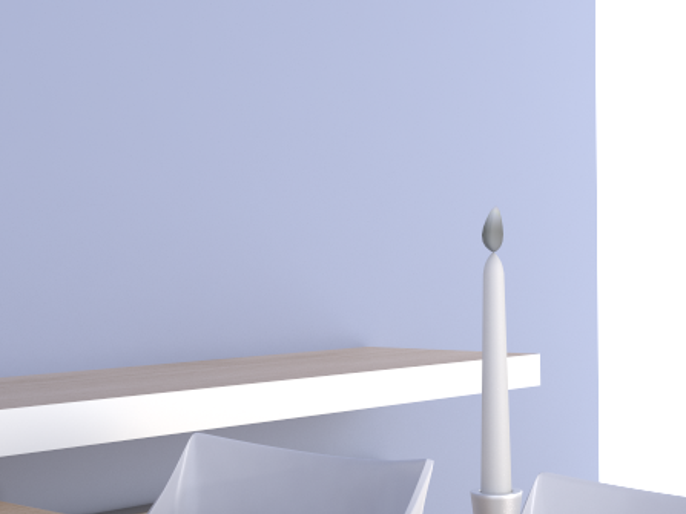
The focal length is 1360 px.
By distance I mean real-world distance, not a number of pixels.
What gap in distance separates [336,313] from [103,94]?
71 cm

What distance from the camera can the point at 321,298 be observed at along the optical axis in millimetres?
2846

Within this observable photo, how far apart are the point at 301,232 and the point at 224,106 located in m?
0.31

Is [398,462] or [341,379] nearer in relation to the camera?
[398,462]

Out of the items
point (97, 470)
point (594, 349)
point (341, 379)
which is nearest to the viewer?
point (341, 379)

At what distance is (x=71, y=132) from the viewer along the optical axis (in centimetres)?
242

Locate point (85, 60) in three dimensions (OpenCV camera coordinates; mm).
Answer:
(-454, -345, 2440)

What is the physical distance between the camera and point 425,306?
10.1 feet

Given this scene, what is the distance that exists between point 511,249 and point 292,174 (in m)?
0.75

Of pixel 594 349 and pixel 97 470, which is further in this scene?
pixel 594 349

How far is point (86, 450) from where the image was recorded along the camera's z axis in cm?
242

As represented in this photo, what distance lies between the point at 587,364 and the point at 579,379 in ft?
0.17

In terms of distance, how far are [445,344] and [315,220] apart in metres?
0.50

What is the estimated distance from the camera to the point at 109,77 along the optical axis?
8.12 ft

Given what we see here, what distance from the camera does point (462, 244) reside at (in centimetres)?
318

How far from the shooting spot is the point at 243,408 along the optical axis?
2.08 m

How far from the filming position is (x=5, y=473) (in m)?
2.30

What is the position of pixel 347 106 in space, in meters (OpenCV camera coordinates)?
(0.01, -0.32, 2.91)

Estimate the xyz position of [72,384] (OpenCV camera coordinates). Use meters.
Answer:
(-0.42, 0.20, 2.14)

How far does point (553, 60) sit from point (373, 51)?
0.66 metres

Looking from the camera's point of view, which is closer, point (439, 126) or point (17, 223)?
point (17, 223)

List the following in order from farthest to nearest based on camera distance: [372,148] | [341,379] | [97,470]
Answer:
[372,148] > [97,470] > [341,379]

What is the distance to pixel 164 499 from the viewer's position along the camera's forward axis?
6.05 ft
